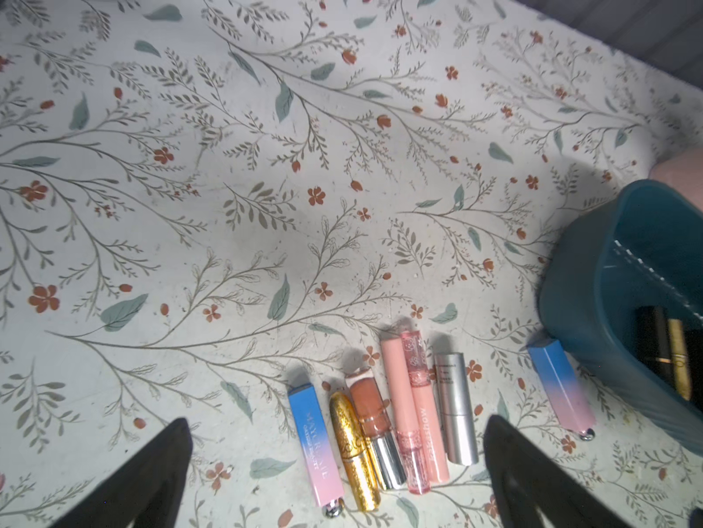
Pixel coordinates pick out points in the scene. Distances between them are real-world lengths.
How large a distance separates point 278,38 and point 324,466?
348mm

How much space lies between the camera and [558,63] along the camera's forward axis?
38.3cm

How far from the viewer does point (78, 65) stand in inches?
9.08

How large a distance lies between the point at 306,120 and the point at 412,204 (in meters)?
0.124

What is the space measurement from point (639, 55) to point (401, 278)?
1.551 ft

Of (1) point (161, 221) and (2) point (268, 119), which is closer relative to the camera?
(1) point (161, 221)

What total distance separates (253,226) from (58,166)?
149 mm

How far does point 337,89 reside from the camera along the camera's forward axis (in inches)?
11.45

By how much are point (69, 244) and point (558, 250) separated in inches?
16.41

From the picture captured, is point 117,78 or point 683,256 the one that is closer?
point 117,78

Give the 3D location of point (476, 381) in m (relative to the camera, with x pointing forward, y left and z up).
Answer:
(0.263, -0.107, -0.095)

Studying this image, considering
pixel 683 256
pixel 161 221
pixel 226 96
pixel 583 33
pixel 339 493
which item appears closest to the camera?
pixel 339 493

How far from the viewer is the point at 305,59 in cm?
28.9

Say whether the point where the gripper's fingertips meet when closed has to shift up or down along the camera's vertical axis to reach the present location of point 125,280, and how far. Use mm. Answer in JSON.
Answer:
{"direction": "up", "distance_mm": 39}

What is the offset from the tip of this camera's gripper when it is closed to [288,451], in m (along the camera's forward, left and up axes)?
(0.117, 0.040, -0.076)

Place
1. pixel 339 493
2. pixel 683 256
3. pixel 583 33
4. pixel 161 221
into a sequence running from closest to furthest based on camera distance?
1. pixel 339 493
2. pixel 161 221
3. pixel 683 256
4. pixel 583 33

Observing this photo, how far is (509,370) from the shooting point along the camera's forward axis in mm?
273

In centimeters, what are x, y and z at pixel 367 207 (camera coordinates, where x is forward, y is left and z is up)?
(27.2, -1.4, 4.8)

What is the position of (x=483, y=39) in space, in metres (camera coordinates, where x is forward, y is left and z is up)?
(0.358, -0.155, 0.247)

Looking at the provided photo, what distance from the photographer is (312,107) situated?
0.279 m

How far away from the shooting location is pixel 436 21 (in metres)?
0.346

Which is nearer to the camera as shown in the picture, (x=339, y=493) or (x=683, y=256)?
(x=339, y=493)

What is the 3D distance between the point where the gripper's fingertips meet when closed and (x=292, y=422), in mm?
141

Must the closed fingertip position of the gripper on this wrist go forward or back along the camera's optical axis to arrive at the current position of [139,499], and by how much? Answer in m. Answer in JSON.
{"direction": "back", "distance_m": 0.027}

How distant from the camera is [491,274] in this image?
290 millimetres

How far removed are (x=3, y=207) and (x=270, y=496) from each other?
0.268m

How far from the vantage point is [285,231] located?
247 mm
